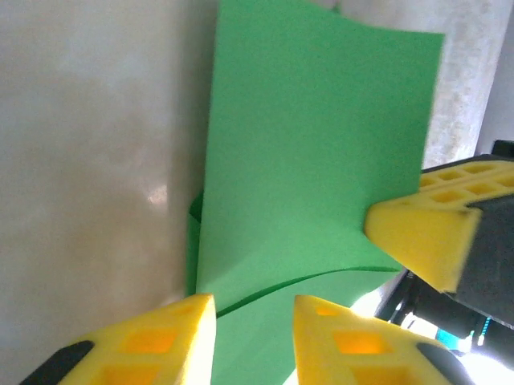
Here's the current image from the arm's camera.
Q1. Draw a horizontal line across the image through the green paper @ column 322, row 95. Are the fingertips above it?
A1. no

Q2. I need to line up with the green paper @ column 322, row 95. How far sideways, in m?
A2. right: 0.022 meters

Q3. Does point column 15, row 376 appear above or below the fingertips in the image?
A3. below

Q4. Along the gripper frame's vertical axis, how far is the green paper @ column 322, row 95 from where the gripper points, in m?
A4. up: 0.056 meters

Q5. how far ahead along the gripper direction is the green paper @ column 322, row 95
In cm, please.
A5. 3.8 centimeters

